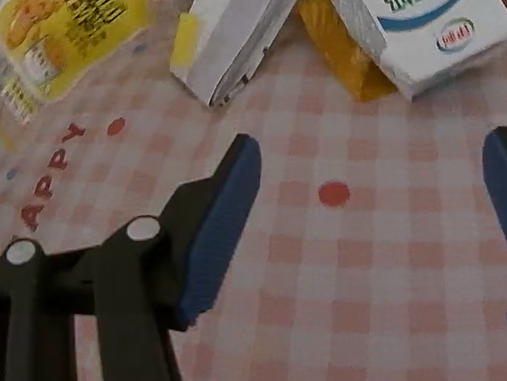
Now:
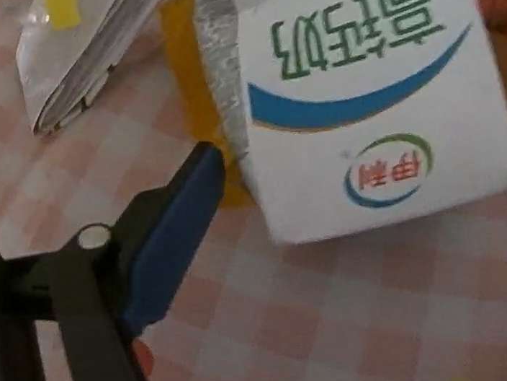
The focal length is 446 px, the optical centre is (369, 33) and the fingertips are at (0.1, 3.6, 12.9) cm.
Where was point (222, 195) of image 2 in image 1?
[362, 95]
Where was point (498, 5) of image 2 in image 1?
out of view
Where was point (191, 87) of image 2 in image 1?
[329, 43]
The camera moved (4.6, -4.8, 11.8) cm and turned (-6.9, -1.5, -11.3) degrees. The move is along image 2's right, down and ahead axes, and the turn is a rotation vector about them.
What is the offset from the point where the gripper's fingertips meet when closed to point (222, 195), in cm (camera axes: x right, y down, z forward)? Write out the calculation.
In image 1: (362, 95)
Lens distortion: too large to triangulate
Estimated depth: about 13.2 cm
Right of the camera: about -4.8 cm
Down from the camera: about 5.3 cm
Offset = (right, down, depth) - fingertips = (-4.8, 5.3, 13.2) - (0.1, 3.6, 12.9) = (-4.9, 1.7, 0.3) cm
Would closing now pinch that exact spot? maybe
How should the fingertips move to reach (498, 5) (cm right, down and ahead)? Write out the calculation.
In image 1: out of view, so can't triangulate
Estimated depth: about 15.0 cm
Right of the camera: about 4.5 cm
Down from the camera: about -1.0 cm
Offset = (right, down, depth) - fingertips = (4.5, -1.0, 15.0) - (0.1, 3.6, 12.9) = (4.4, -4.6, 2.1) cm
Would closing now pinch that exact spot? no
